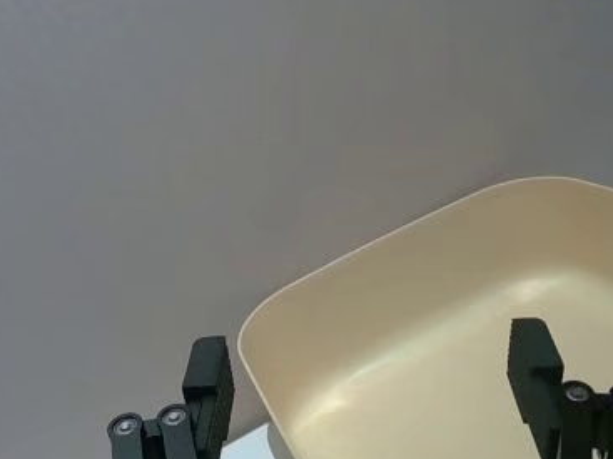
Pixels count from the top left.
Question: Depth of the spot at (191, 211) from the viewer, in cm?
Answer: Approx. 36.4 cm

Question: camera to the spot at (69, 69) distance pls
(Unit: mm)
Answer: Approx. 315 mm

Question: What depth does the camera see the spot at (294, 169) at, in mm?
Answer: Approx. 384 mm

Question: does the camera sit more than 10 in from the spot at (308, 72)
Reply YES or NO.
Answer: YES

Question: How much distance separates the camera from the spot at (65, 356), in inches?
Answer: Approx. 14.1 in

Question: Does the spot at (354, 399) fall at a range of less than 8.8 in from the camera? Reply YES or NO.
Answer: NO

